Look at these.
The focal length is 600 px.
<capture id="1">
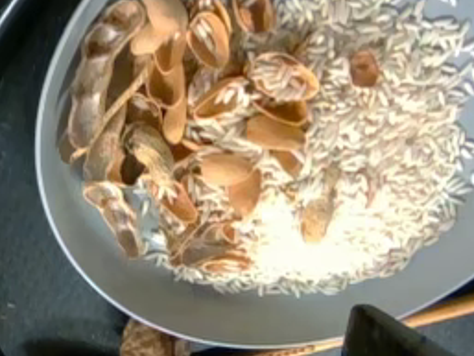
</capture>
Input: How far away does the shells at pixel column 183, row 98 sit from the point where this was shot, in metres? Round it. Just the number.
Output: 0.19
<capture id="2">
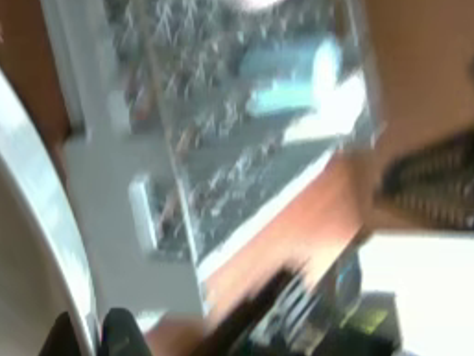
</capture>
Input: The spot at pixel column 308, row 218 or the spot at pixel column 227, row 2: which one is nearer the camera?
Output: spot at pixel column 227, row 2
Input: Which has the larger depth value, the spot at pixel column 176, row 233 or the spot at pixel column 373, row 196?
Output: spot at pixel column 373, row 196
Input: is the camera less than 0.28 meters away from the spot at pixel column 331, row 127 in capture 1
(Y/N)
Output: Y
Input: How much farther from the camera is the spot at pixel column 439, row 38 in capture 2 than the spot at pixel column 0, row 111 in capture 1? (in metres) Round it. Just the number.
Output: 0.71
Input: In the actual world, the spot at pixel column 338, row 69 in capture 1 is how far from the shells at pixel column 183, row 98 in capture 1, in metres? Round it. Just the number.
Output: 0.05
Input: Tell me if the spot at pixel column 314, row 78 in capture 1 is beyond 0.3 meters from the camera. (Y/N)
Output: N
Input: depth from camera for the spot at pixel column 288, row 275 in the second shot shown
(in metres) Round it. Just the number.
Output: 0.81
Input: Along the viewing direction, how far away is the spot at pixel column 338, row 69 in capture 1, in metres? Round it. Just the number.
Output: 0.20
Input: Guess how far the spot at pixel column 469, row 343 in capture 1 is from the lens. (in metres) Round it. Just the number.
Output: 0.32
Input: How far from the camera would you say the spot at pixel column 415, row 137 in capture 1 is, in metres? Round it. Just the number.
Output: 0.23
